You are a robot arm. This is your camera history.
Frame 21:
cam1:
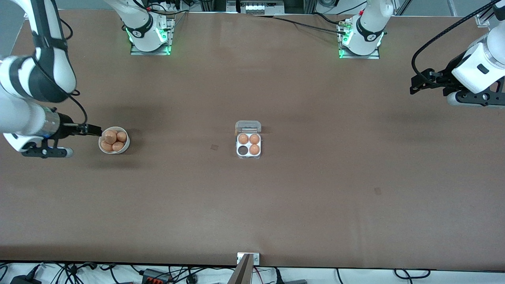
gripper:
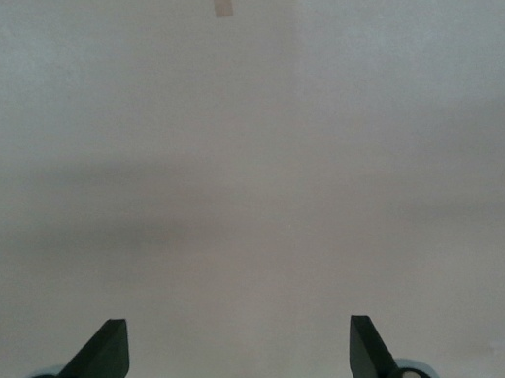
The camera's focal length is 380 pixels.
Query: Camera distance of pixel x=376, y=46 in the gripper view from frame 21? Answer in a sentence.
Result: From where the picture was taken, pixel x=376, y=46 in the gripper view from frame 21 is about 519 millimeters away.
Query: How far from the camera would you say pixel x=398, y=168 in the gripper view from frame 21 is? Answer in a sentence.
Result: The distance from the camera to pixel x=398, y=168 in the gripper view from frame 21 is 565 millimeters.
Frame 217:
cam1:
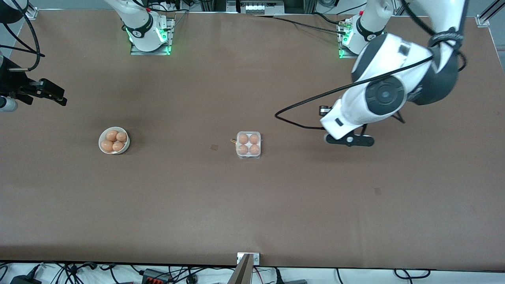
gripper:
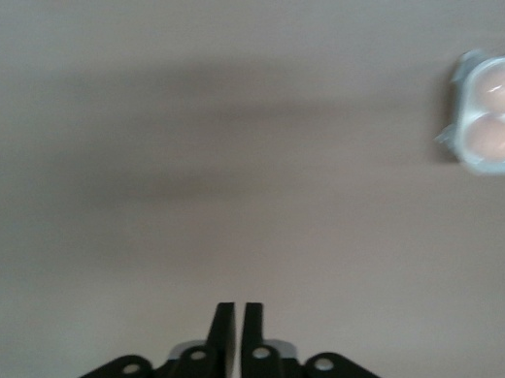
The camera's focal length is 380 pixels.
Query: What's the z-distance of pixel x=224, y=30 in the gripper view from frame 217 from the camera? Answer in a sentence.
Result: Looking through the camera, pixel x=224, y=30 in the gripper view from frame 217 is about 351 millimeters away.
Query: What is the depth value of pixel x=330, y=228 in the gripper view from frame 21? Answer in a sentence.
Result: By my estimate, pixel x=330, y=228 in the gripper view from frame 21 is 589 millimeters from the camera.
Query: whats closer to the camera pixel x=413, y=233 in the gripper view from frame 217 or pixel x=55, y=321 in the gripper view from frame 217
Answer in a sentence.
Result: Checking pixel x=413, y=233 in the gripper view from frame 217 against pixel x=55, y=321 in the gripper view from frame 217, the one with less depth is pixel x=413, y=233 in the gripper view from frame 217.
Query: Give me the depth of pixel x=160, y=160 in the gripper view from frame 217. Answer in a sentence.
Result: The depth of pixel x=160, y=160 in the gripper view from frame 217 is 413 millimeters.
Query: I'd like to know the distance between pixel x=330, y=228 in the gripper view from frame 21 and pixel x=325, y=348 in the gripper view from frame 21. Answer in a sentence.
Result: Going straight from pixel x=330, y=228 in the gripper view from frame 21 to pixel x=325, y=348 in the gripper view from frame 21 covers 220 millimeters.
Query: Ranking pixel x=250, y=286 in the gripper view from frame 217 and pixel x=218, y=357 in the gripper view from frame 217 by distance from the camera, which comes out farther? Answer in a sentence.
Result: Of pixel x=250, y=286 in the gripper view from frame 217 and pixel x=218, y=357 in the gripper view from frame 217, the one sitting further away is pixel x=250, y=286 in the gripper view from frame 217.
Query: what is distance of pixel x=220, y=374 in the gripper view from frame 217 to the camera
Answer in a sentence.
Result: From the lens, pixel x=220, y=374 in the gripper view from frame 217 is about 127 millimeters away.
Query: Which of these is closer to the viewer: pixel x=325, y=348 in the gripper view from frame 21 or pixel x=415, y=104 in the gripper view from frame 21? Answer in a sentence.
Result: From the camera's viewpoint, the closer of pixel x=325, y=348 in the gripper view from frame 21 and pixel x=415, y=104 in the gripper view from frame 21 is pixel x=415, y=104 in the gripper view from frame 21.
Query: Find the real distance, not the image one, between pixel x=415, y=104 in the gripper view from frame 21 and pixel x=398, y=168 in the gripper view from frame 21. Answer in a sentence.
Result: The distance of pixel x=415, y=104 in the gripper view from frame 21 from pixel x=398, y=168 in the gripper view from frame 21 is about 97 millimeters.
